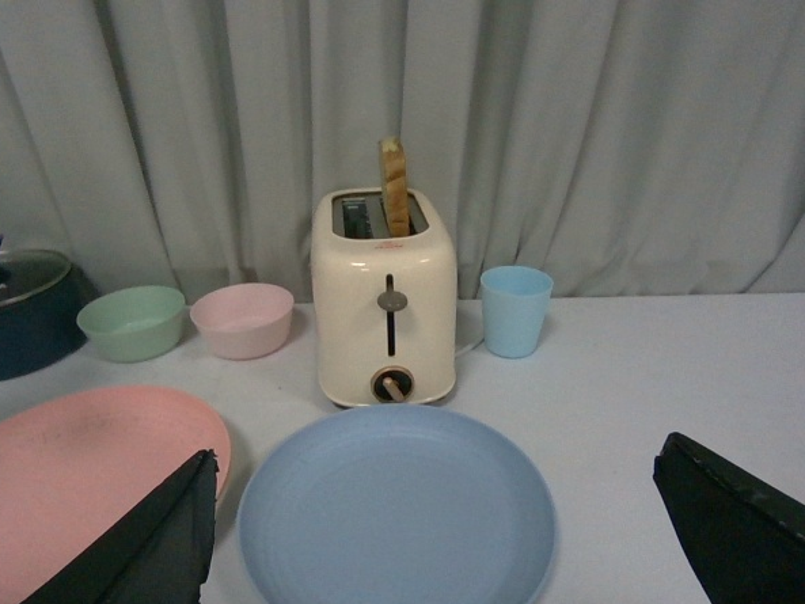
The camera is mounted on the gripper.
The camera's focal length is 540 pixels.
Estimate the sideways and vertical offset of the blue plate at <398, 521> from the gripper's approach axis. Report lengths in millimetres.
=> right: 11 / down: 250
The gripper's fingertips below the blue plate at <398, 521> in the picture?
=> no
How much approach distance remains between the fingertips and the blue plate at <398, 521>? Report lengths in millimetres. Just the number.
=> 198
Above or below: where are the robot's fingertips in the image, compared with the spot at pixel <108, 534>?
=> above
